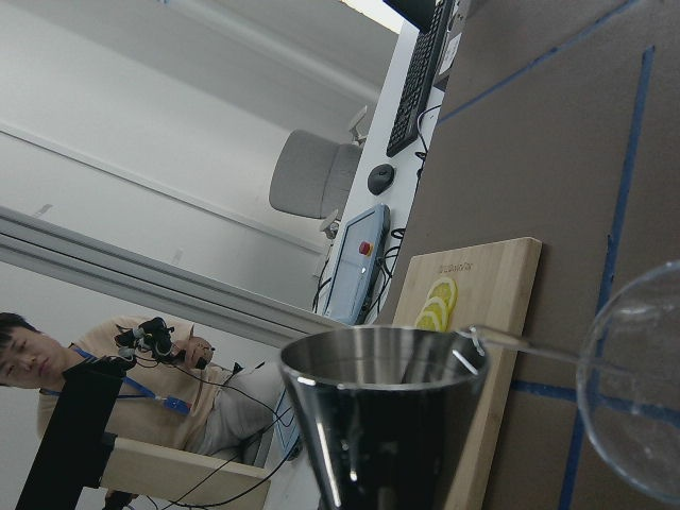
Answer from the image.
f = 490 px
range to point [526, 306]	47.0 cm
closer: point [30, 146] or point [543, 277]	point [543, 277]
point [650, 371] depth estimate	15.2 cm
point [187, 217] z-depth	257.7 cm
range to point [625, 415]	14.5 cm
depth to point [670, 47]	42.3 cm
